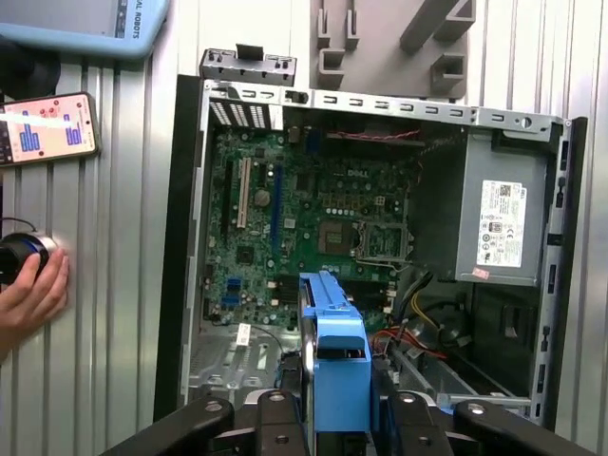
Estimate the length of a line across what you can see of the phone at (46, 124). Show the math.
Real size ≈ 7.9 cm
Opposite edges: (43, 96), (50, 159)
Size in the image = √((50 - 43)² + (159 - 96)²) = 63 px
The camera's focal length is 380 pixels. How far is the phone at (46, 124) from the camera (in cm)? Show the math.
Distance = focal length · real size / size in the image = 380 · 7.9 / 63 = 47.7 cm
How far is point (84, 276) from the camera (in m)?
0.49
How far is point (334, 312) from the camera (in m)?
0.16
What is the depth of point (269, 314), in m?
0.48
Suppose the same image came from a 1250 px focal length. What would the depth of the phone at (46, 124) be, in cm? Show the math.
Distance = focal length · real size / size in the image = 1250 · 7.9 / 63 = 156.7 cm
